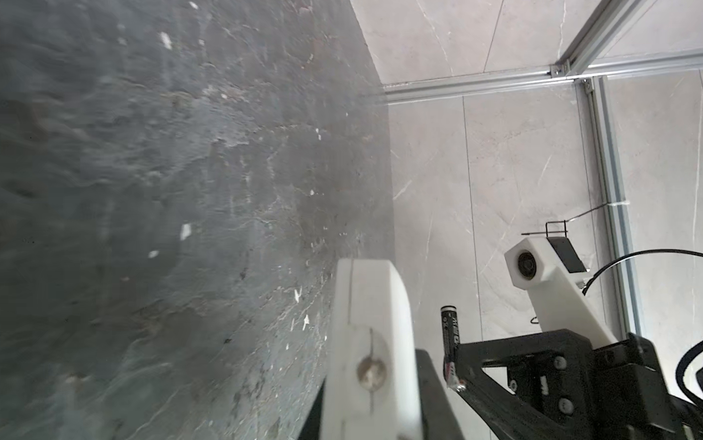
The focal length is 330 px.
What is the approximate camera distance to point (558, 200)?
0.71 m

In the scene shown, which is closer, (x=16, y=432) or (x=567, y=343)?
(x=16, y=432)

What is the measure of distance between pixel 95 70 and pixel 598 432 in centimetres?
26.7

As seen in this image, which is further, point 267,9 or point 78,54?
point 267,9

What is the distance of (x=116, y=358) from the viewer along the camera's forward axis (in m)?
0.11

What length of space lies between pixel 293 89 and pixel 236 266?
0.13m

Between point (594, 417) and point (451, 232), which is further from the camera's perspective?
point (451, 232)

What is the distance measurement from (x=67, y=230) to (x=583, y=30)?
764 mm

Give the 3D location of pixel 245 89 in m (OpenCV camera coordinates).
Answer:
(-0.057, -0.067, 0.182)

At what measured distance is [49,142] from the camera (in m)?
0.09

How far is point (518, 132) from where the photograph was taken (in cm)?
73.2

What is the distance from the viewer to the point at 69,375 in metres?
0.10

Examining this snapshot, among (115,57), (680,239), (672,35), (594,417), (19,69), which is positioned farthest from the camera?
(680,239)

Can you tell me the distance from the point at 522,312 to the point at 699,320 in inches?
13.30

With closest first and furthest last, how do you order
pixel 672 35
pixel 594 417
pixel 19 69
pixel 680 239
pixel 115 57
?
pixel 19 69, pixel 115 57, pixel 594 417, pixel 672 35, pixel 680 239

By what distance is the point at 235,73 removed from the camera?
173 mm

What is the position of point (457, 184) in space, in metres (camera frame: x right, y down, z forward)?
(0.254, -0.082, 0.769)

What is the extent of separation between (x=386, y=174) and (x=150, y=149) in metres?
0.58

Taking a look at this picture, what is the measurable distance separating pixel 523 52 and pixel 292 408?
2.329 ft

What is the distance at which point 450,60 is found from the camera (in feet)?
2.16

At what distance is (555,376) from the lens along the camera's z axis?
19.8 centimetres

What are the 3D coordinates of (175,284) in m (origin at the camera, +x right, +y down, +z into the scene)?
(-0.065, 0.022, 0.136)

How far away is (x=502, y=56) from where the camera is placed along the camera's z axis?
64.9 centimetres
